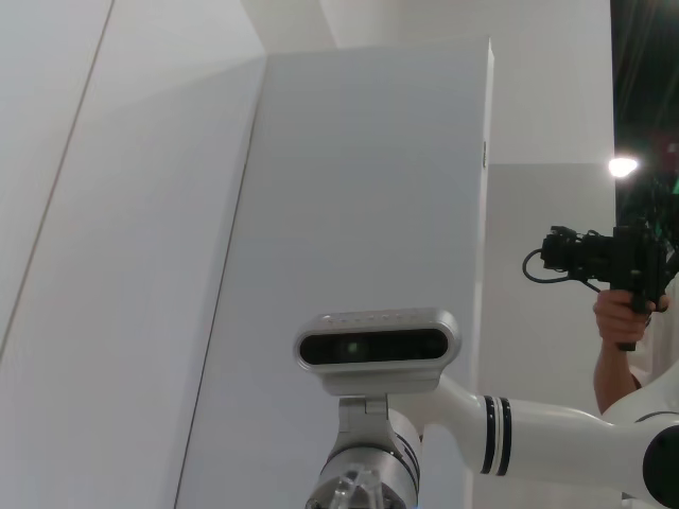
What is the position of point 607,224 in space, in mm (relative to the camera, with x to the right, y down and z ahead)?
(813, -100, 1932)

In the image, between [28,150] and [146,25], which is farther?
[146,25]

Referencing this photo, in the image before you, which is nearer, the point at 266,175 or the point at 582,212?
the point at 266,175

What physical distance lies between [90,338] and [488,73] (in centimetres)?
71.2

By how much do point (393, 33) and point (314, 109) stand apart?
58.46 inches

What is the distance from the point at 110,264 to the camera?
0.72 m

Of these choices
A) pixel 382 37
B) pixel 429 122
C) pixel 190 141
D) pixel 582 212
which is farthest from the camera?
pixel 382 37

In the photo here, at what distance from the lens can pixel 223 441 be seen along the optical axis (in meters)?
0.89

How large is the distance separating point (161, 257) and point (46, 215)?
0.21 meters

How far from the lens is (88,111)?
677 mm

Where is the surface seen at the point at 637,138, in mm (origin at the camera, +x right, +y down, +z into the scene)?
(2242, -883, 4816)

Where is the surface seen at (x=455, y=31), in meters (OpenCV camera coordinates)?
(0.448, -0.829, 2.379)

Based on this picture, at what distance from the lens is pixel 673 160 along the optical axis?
4794mm

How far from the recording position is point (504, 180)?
6.832 feet

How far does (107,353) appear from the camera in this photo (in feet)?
2.36

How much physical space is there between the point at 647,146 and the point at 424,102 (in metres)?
4.43

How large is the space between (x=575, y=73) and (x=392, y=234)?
1.54 meters

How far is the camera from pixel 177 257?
859 millimetres

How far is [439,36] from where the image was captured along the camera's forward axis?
2391mm

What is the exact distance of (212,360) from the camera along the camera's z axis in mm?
939

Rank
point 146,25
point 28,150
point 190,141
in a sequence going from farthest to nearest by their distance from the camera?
1. point 190,141
2. point 146,25
3. point 28,150

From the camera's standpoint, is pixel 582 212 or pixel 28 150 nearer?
pixel 28 150

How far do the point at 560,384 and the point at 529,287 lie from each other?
29.6 cm
